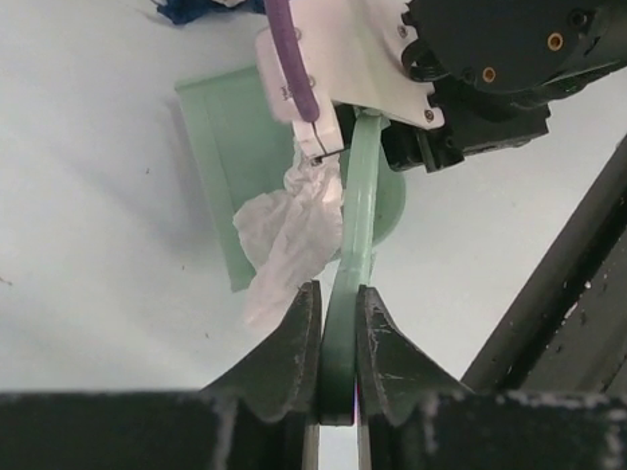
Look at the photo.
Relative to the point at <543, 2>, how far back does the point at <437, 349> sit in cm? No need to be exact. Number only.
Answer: 27
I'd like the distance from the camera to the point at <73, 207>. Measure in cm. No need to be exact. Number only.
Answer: 37
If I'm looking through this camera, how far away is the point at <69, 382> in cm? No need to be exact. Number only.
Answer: 37
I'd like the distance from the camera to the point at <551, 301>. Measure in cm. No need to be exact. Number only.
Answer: 40
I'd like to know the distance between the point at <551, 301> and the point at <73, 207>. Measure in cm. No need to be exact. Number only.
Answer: 36
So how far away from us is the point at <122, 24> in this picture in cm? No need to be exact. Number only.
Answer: 37
